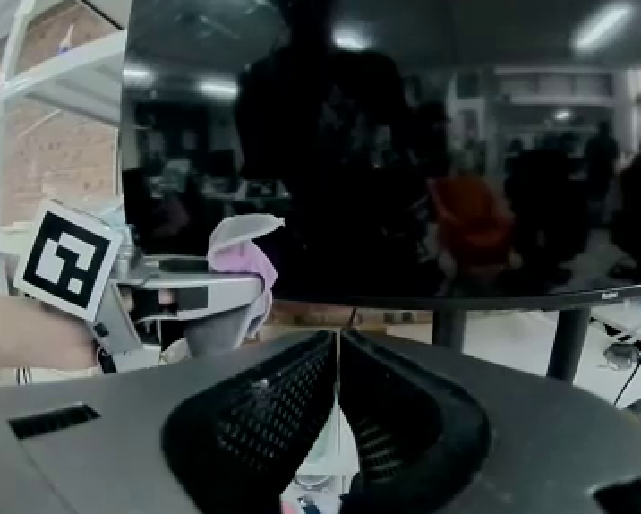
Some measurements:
> Please tell me the depth of the TV @ (511, 38) as seen from the camera. Measure in inches.
It's roughly 7.0 in from the lens.
> From the camera, how far is the dim silhouette @ (307, 95)? Measure in inches.
That's 10.2 in.
> The point at (128, 68) nearer to the lens than the cloth @ (235, 249)? Yes or no?
No.
> Does the point at (120, 79) appear deeper in the image than the point at (491, 187)? Yes or no?
Yes.
> For this image, determine the depth of the point at (444, 222). Measure in inches.
I'd say 10.4 in.
> Tell me how far into the scene the point at (410, 49) sits, measured from the camera. Measure in inches.
I'd say 8.5 in.
> I need the actual distance from the dim silhouette @ (307, 95) to the cloth @ (235, 249), not the on-screen one. Measure in inches.
My estimate is 7.1 in.
